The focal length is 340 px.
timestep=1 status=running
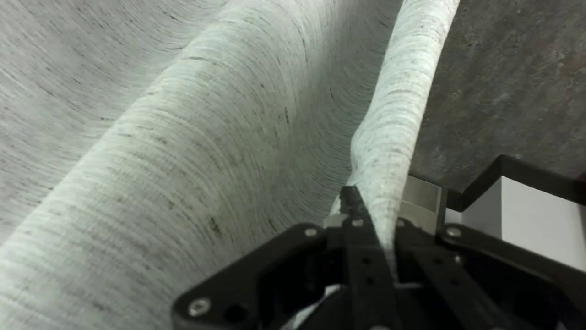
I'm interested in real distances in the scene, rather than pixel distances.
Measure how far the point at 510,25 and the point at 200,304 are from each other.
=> 1.37 m
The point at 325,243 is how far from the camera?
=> 0.12 m
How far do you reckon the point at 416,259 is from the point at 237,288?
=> 0.05 m
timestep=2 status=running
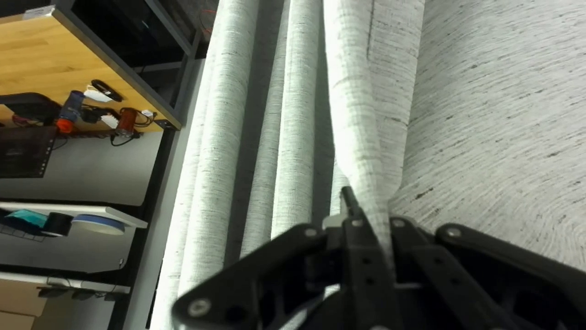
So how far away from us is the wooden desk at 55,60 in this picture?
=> 1.37 m
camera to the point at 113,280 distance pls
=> 1.44 m
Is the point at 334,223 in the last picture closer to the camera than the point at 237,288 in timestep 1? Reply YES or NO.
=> NO
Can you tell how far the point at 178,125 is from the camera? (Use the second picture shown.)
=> 1.73 m
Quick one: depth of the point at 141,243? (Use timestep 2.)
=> 1.51 m
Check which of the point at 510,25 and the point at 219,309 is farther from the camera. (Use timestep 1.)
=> the point at 510,25
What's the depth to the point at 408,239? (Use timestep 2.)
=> 0.12 m
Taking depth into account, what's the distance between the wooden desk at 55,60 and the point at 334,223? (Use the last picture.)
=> 1.64 m
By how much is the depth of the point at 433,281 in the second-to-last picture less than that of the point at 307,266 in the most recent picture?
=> 0.03 m
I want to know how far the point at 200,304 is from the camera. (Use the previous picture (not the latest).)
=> 0.09 m
